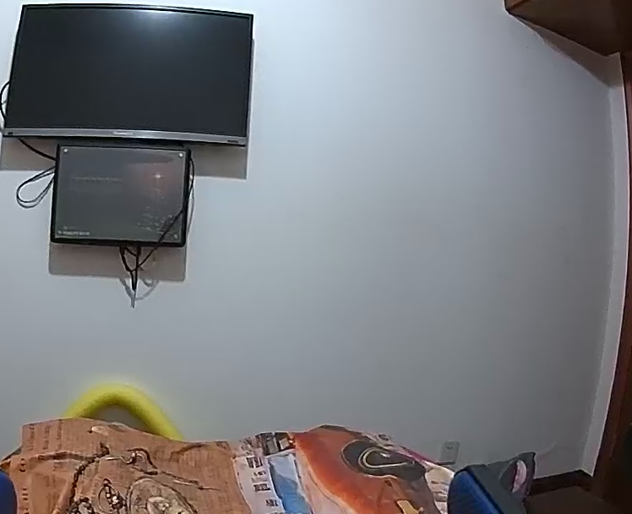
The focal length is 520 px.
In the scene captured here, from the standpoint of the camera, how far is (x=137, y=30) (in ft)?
4.66

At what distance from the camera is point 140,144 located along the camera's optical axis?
143.5 centimetres

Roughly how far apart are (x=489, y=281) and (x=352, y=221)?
1.986 ft

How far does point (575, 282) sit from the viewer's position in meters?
2.06

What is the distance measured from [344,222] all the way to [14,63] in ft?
3.81

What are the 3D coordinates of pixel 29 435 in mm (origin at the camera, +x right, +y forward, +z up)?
(-488, 754, -301)

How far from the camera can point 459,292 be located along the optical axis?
1.86m

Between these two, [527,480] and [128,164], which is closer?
[128,164]

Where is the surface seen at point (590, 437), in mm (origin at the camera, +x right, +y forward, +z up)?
(1344, 2127, -795)

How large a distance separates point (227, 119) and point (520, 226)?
1.19 m

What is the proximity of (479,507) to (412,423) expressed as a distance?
182.1 cm

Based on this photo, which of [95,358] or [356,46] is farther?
[356,46]

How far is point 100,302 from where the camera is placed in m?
1.46

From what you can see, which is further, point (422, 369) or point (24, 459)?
point (422, 369)

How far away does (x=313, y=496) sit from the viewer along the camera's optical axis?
0.85 m

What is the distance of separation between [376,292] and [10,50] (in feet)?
4.76

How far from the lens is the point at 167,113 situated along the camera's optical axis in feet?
4.77

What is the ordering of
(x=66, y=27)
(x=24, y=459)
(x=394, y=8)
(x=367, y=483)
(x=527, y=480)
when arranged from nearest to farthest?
(x=24, y=459), (x=367, y=483), (x=66, y=27), (x=527, y=480), (x=394, y=8)

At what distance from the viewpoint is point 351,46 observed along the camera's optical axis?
1.72 meters

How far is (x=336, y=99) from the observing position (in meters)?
1.70

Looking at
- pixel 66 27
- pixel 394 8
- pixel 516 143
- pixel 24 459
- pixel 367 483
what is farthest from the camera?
pixel 516 143

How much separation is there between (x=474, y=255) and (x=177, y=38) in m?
1.26

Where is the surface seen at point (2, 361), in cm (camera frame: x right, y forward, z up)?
(-95.1, 135.6, -30.3)
